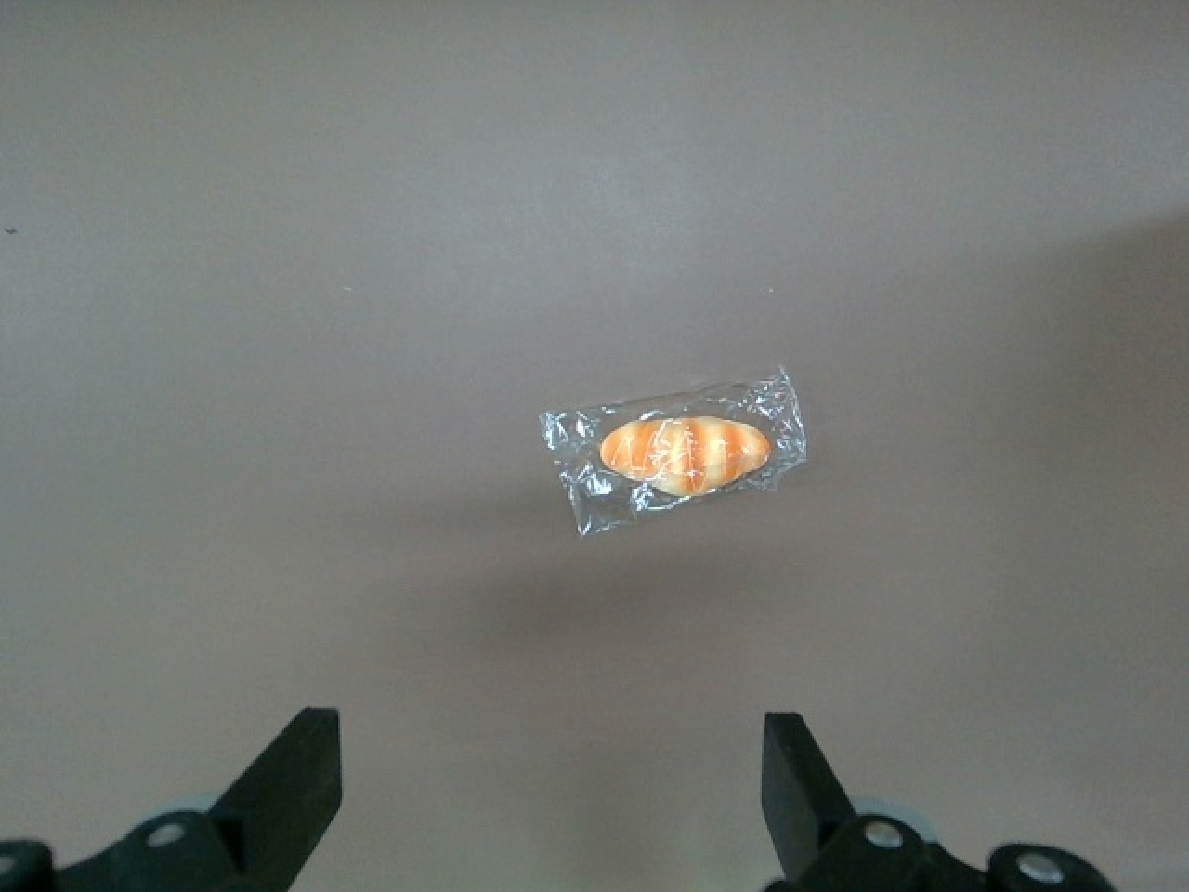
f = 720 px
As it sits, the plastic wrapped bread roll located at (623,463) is 3.0 cm tall.
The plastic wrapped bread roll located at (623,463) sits 57.8 cm from the camera.
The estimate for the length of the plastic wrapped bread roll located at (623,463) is 19.9 cm.
